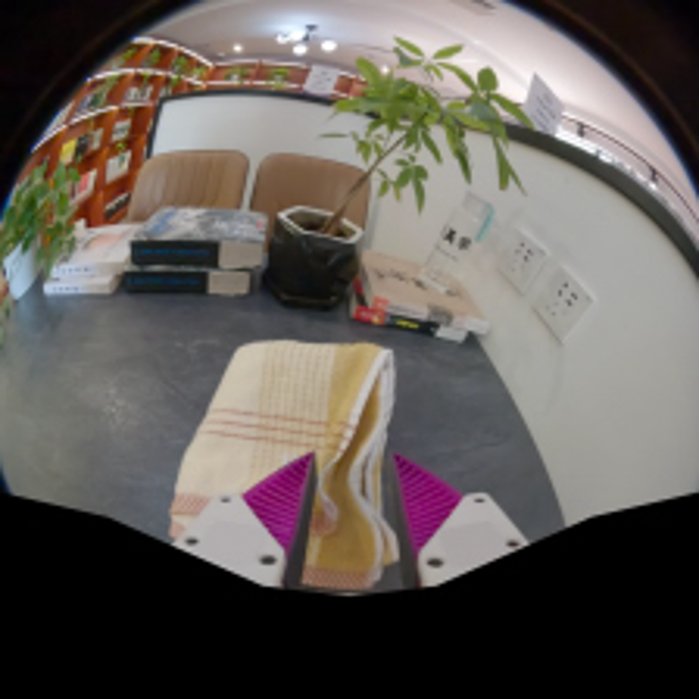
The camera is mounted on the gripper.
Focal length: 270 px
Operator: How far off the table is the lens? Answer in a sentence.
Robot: The camera is at 24.5 cm.
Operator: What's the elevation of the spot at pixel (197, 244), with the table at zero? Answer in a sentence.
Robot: It's 7.7 cm up.
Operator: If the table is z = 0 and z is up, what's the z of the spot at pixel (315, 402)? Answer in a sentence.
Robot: It's 5.0 cm up.
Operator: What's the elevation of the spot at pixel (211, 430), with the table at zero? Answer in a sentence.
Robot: It's 2.2 cm up.
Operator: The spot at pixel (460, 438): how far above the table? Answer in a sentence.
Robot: Its height is 0.0 cm.
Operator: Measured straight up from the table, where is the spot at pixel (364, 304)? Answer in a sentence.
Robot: It's 2.5 cm up.
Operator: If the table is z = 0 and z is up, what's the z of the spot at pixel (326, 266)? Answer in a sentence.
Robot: It's 7.3 cm up.
